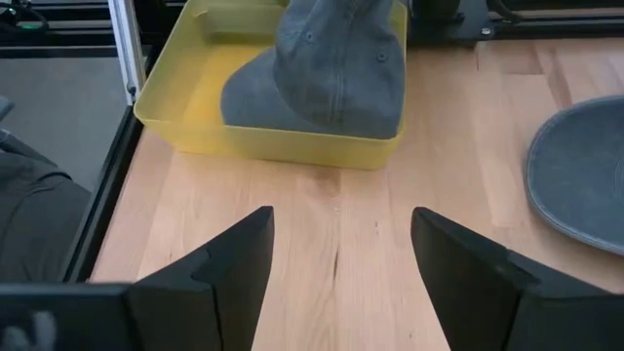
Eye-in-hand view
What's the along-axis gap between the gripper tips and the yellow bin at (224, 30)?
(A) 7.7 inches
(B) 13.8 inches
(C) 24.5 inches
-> B
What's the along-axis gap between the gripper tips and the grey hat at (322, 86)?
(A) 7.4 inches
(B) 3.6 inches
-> A
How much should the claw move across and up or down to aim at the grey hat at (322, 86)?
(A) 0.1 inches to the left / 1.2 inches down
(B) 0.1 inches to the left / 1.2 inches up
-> B
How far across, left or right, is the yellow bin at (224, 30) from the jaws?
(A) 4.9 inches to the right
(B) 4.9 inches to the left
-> B
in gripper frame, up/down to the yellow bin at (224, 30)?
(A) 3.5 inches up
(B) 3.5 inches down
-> A
